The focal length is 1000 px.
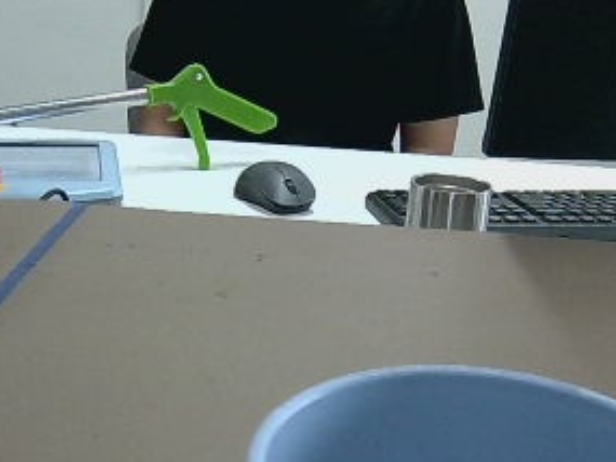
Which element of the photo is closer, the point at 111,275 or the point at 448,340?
the point at 448,340

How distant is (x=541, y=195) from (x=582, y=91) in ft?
1.290

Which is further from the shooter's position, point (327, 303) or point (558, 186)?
point (558, 186)

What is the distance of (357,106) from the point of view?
60.03 inches

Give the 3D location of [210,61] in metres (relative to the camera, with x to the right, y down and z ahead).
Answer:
(-0.146, -0.255, 1.527)

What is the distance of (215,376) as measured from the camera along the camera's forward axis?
42.6 centimetres

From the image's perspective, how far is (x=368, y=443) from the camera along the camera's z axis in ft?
0.619

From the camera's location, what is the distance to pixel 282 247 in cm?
60.1

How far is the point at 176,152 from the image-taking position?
1.265m

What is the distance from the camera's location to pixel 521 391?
0.620ft

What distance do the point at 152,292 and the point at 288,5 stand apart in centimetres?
105.6

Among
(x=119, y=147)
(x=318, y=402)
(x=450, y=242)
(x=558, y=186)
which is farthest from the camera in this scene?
(x=119, y=147)

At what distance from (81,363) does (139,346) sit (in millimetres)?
31

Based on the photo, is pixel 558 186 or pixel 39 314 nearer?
pixel 39 314

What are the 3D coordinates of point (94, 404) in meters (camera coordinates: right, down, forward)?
(-0.085, 0.069, 0.392)

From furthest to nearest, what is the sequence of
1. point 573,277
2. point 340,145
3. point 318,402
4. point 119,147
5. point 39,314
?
point 340,145 → point 119,147 → point 573,277 → point 39,314 → point 318,402

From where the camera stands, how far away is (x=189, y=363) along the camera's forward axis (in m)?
0.436

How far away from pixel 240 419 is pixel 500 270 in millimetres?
244

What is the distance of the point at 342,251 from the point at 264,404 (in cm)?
20.9

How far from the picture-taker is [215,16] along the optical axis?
1512mm

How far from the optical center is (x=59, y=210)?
0.642m

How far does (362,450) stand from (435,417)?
0.016 meters

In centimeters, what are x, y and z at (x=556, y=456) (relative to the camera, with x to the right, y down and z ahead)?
(4.7, 4.3, 18.7)
